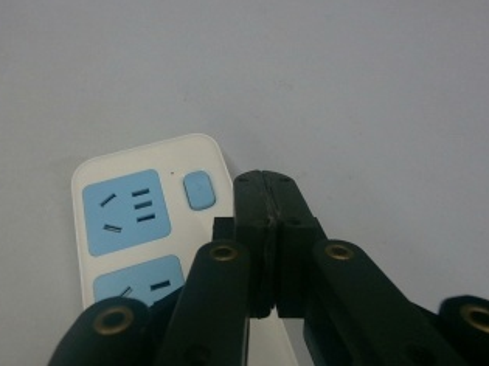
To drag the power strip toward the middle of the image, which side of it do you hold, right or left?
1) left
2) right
2) right

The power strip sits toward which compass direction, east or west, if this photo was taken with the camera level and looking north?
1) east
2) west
2) west

